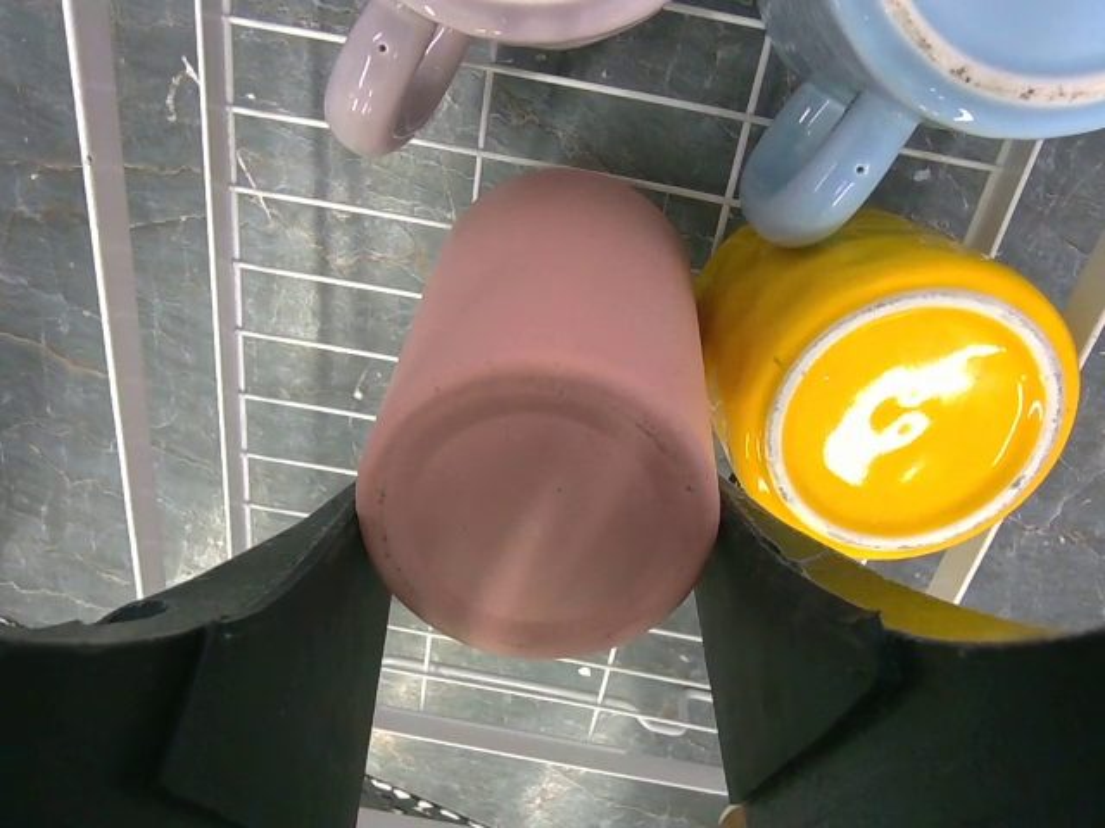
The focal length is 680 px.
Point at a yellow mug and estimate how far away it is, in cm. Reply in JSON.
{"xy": [891, 378], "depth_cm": 15.8}
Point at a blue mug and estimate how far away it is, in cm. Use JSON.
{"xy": [979, 68], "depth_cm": 13.0}
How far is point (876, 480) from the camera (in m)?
0.168
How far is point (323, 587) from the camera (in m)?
0.094
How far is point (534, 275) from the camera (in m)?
0.127
